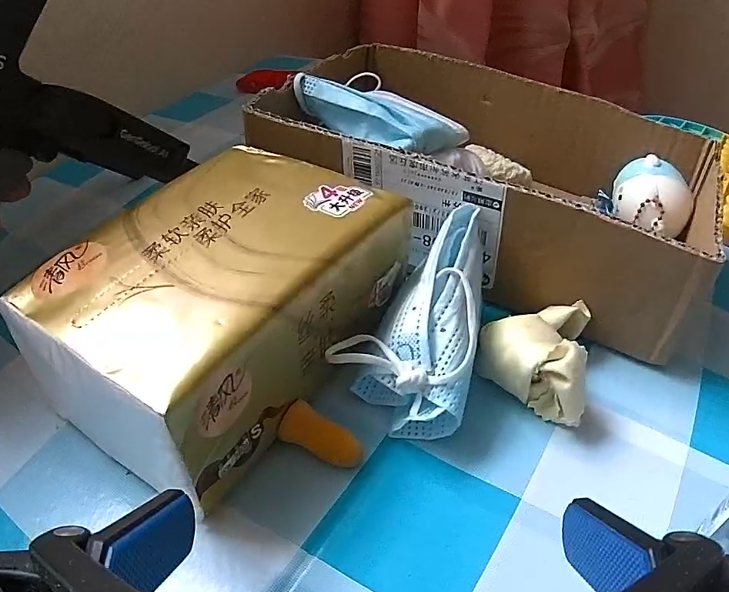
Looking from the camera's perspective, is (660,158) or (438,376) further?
(660,158)

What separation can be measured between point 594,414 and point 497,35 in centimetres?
48.5

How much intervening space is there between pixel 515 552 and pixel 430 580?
0.030m

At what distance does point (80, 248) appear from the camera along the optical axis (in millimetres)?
189

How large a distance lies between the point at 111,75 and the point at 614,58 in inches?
30.10

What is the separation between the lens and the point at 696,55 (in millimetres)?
849

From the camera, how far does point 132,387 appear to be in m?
0.143

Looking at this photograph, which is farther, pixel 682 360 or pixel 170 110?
pixel 170 110

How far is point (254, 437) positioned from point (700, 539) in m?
0.134

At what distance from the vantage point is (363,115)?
0.263 metres

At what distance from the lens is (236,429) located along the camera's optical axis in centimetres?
16.7

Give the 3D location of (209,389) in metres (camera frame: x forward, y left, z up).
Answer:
(0.149, 0.042, -0.025)

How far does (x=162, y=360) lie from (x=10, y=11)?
0.157 m

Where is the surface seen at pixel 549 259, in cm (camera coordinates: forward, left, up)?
(22.5, -7.5, 1.6)

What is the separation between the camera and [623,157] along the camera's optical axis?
0.303 metres

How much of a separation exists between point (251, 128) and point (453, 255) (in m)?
0.116

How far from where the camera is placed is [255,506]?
17.8 cm

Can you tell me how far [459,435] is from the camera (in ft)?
0.666

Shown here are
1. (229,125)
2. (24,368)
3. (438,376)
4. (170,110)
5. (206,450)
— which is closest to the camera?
(206,450)

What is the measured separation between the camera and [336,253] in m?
0.190

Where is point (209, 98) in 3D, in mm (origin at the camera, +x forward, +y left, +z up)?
(457, 131, 170)

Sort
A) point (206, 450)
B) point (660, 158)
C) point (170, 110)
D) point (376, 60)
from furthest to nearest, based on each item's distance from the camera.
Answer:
point (170, 110), point (376, 60), point (660, 158), point (206, 450)
